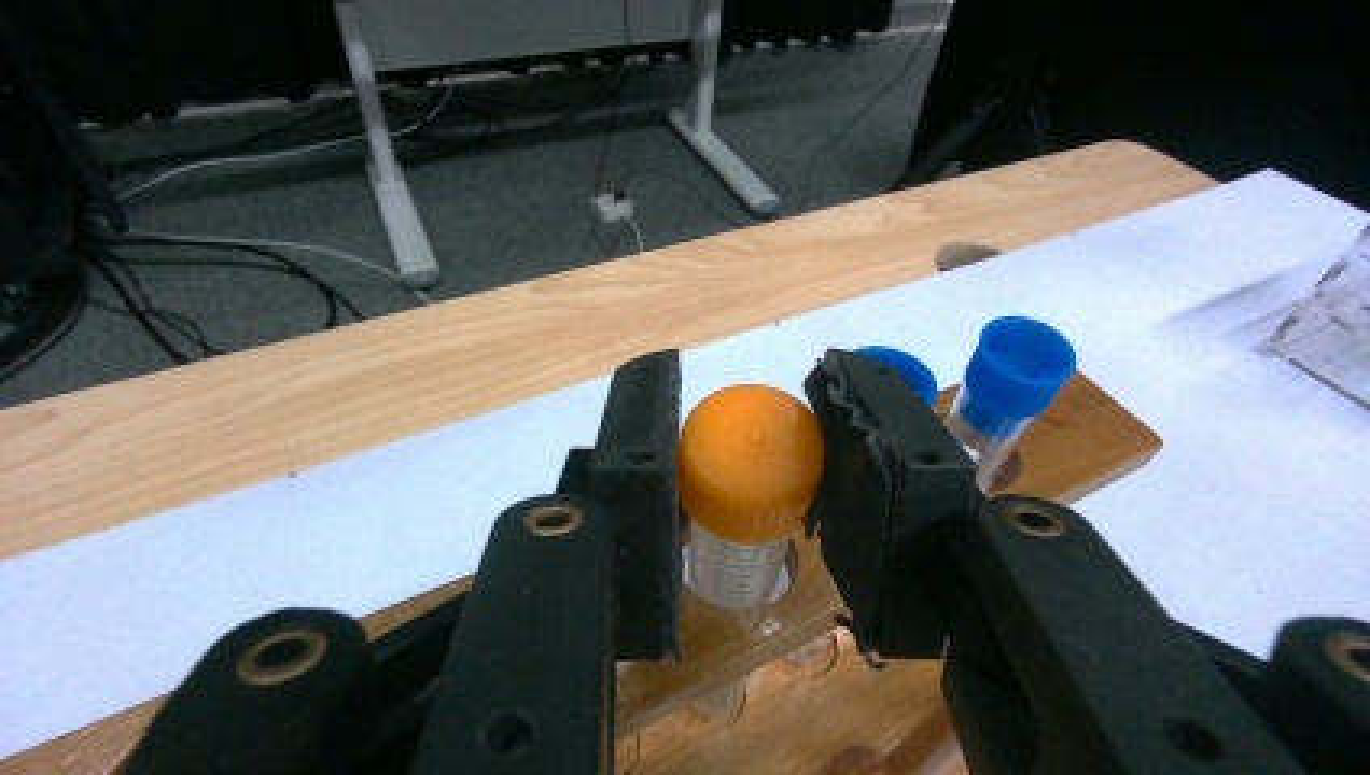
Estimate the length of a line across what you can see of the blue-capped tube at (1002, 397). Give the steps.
Physical span ≈ 1.4 cm
Opposite edges: (966, 371), (1031, 418)
Apparent span = √((1031 − 966)² + (418 − 371)²) = 80 px
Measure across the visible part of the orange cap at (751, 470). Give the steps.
Physical span ≈ 2.0 cm
Opposite edges: (751, 385), (751, 540)
Apparent span = 540 − 385 = 155 px
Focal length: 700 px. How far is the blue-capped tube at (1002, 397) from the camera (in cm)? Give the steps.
Distance = focal length × physical span ÷ apparent span = 700 × 1.4 ÷ 80 = 12.2 cm
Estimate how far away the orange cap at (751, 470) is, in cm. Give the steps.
Distance = focal length × physical span ÷ apparent span = 700 × 2.0 ÷ 155 = 9.0 cm
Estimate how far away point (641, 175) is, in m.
1.611
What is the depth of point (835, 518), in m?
0.090
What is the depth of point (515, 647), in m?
0.055
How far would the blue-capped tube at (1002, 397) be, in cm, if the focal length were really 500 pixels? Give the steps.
Distance = focal length × physical span ÷ apparent span = 500 × 1.4 ÷ 80 = 8.8 cm
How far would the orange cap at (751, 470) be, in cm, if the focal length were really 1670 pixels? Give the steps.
Distance = focal length × physical span ÷ apparent span = 1670 × 2.0 ÷ 155 = 21.5 cm
